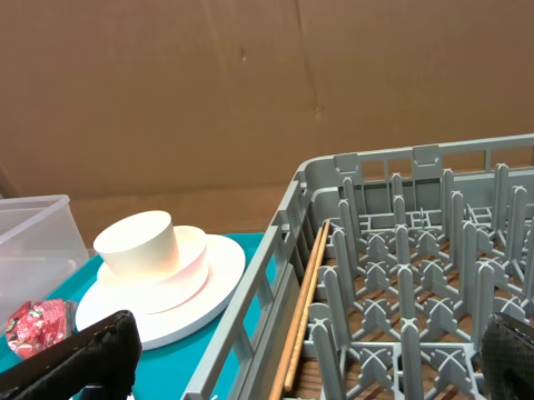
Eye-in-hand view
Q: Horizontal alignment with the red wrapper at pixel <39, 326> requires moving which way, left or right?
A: Left
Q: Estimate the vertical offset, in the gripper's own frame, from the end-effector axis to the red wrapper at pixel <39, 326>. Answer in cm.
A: Down 20.7 cm
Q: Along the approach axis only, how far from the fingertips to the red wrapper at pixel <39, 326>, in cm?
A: ~21.2 cm
